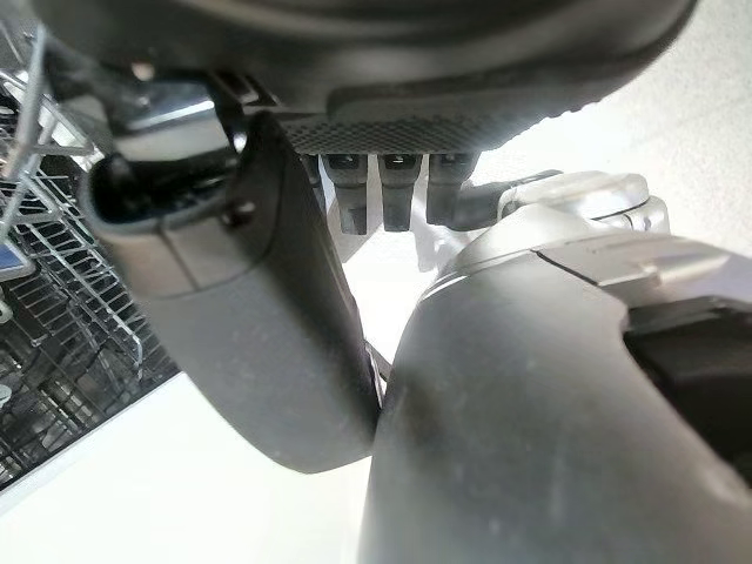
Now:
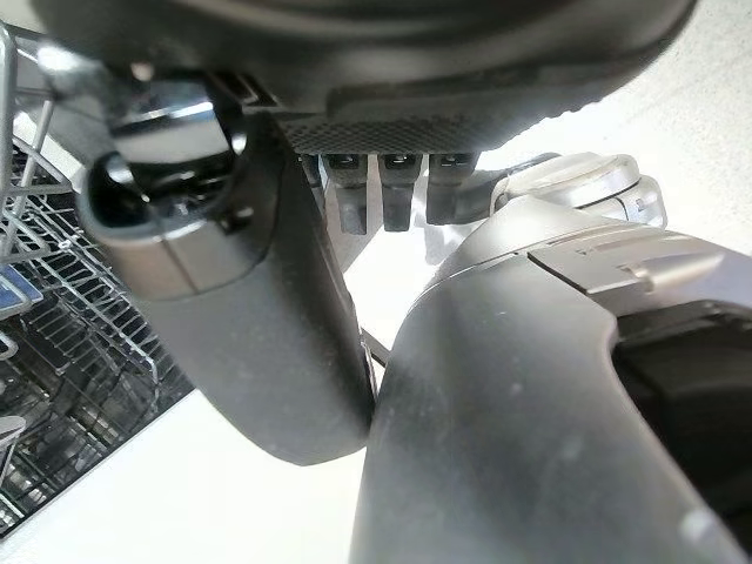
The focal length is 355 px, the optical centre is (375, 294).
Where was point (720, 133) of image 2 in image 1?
[719, 168]
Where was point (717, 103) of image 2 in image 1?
[718, 139]
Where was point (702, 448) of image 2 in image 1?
on the gripper
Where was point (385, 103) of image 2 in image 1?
on the gripper
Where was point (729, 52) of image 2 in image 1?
[734, 90]
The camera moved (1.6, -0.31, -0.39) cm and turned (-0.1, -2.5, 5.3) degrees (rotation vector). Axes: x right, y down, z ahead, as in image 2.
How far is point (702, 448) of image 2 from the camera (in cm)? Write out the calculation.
Same point in image 1: it moves with the camera, so can't triangulate
Depth by eye ≈ 4.2 cm
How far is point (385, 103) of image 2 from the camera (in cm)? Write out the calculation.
Same point in image 1: it moves with the camera, so can't triangulate
Depth by eye ≈ 5.5 cm
